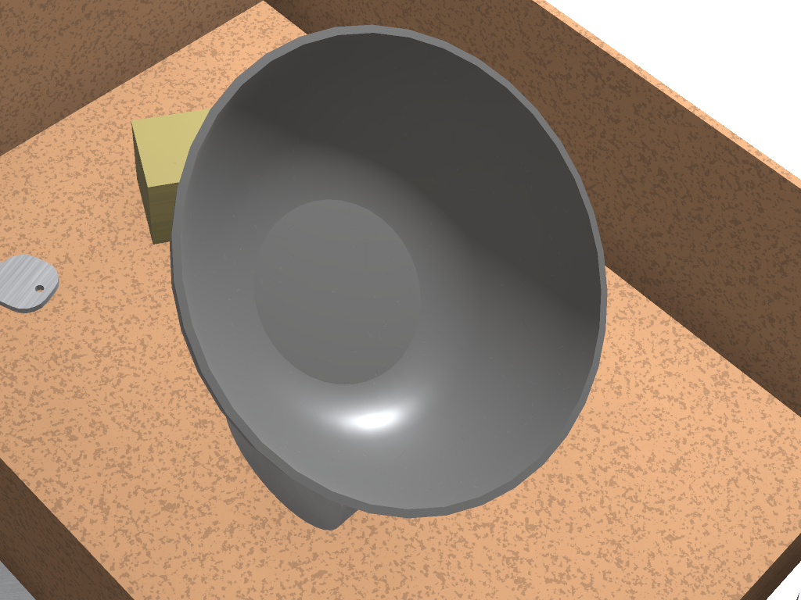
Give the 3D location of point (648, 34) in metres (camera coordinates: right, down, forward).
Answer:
(0.137, -0.146, 0.766)

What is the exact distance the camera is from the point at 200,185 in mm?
479

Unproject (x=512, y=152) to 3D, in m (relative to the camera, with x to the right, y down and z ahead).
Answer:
(0.043, -0.057, 0.537)

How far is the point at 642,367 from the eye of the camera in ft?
2.071

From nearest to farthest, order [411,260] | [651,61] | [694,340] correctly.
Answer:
[411,260]
[694,340]
[651,61]

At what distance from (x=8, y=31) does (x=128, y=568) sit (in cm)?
24.6

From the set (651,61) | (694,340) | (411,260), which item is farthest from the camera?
(651,61)

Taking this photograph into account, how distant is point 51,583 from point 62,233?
19.9cm

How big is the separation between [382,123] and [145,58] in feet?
0.724

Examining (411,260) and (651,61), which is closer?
(411,260)

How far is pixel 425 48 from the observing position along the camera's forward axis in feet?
1.667

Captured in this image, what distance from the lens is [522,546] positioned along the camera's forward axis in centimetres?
57.3

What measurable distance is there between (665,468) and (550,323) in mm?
106

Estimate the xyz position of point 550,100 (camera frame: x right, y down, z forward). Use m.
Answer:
(0.067, -0.090, 0.625)

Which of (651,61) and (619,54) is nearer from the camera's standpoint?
(619,54)

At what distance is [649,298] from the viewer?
654 millimetres

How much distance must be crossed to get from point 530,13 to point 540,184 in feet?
0.333

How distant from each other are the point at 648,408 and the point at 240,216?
0.706 feet

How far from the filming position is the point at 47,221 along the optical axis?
25.61 inches

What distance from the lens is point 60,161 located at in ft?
2.207

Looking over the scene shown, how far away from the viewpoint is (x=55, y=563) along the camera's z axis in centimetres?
47.8

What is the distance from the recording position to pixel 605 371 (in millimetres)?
628
